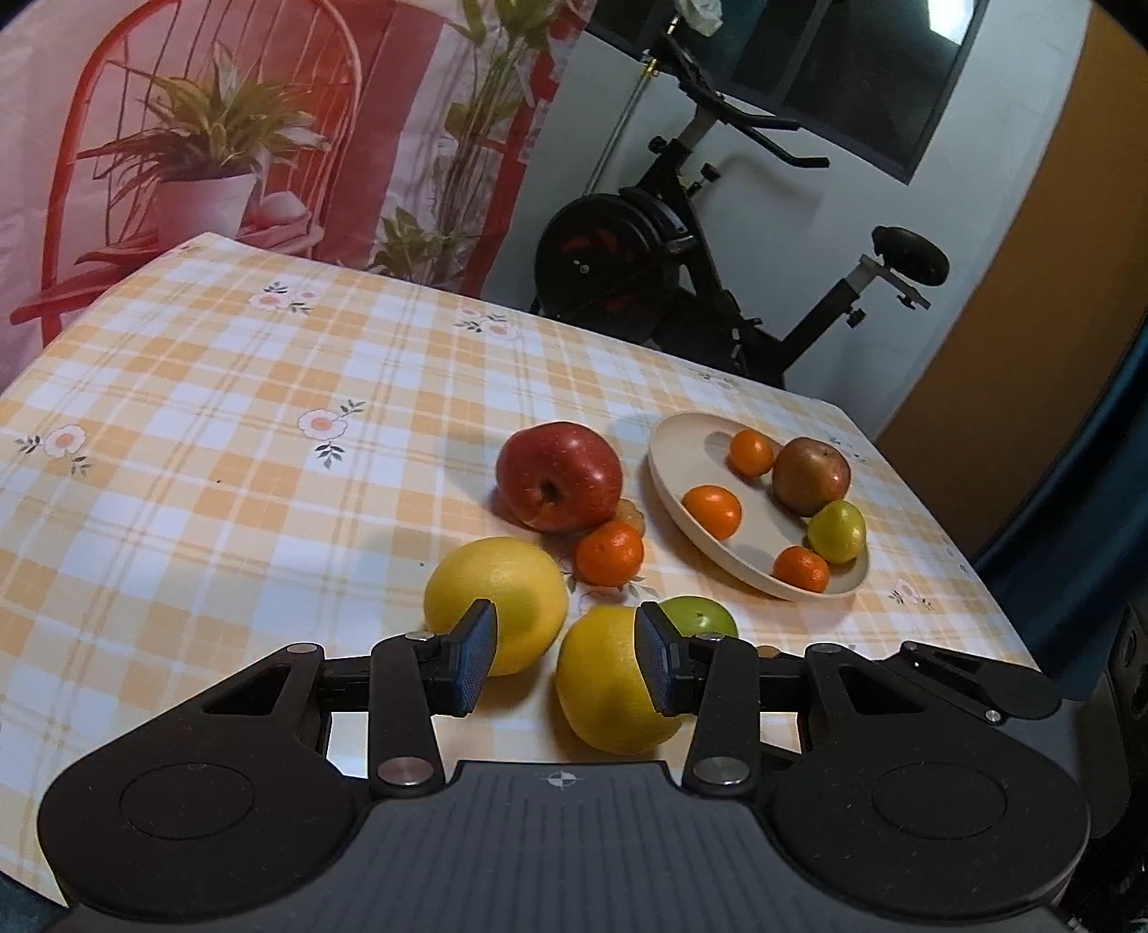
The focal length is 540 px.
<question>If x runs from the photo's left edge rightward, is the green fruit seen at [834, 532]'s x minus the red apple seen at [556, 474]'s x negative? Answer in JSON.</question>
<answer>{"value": "no"}</answer>
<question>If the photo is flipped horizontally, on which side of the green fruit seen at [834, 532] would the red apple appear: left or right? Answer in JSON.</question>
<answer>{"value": "right"}</answer>
